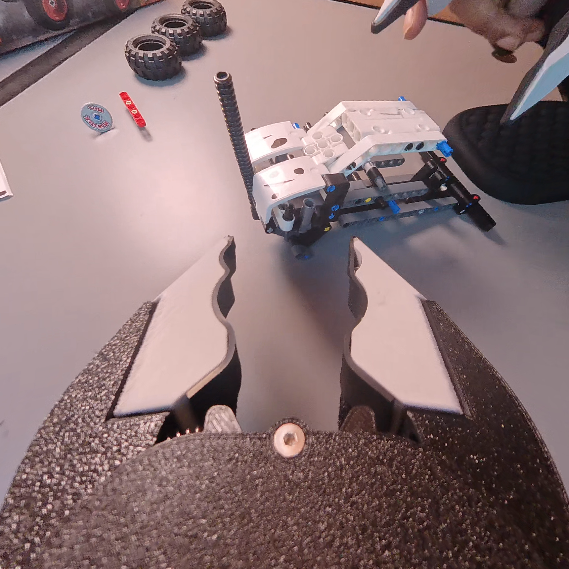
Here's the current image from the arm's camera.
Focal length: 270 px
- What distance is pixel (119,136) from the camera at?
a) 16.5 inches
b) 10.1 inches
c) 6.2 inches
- b
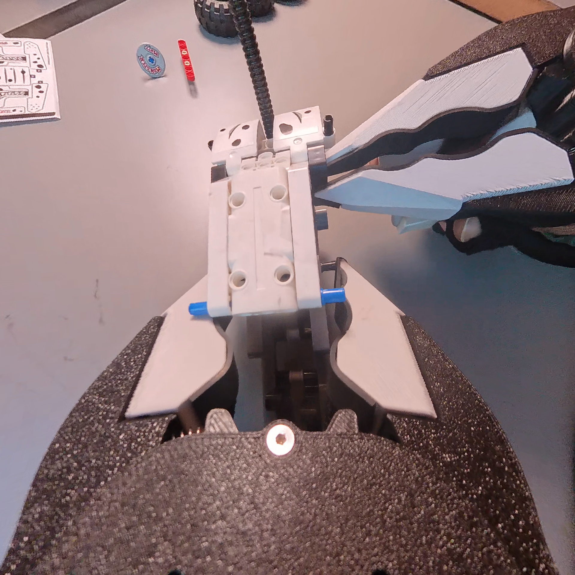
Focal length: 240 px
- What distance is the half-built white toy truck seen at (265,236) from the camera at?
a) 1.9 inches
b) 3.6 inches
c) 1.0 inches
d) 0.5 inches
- b
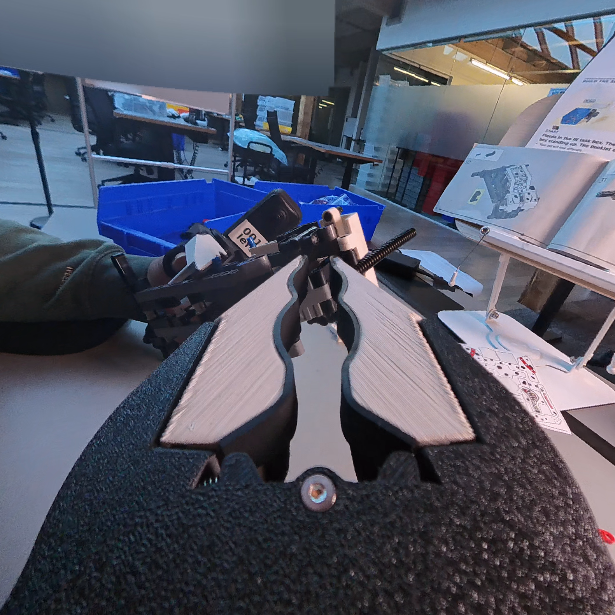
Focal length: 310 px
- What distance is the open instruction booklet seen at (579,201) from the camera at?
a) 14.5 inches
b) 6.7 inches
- a
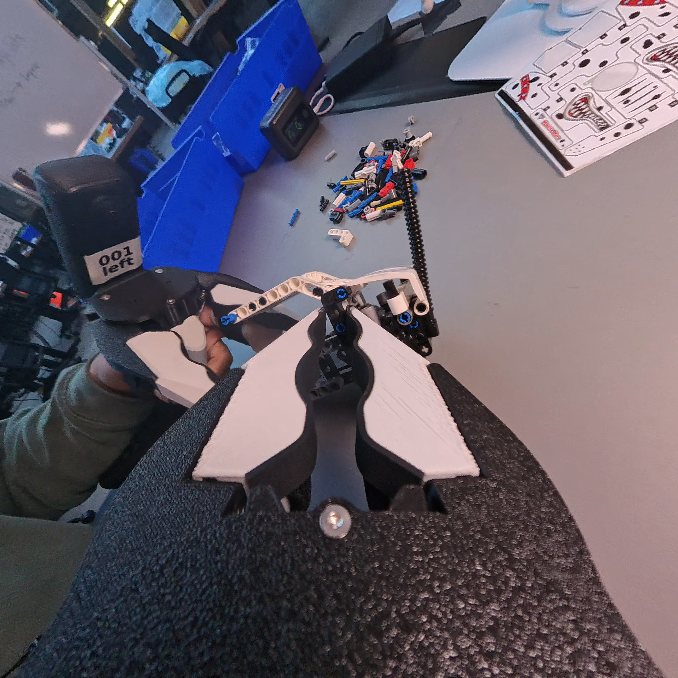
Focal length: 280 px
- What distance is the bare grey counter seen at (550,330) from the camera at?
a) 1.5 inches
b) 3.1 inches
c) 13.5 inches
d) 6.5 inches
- d
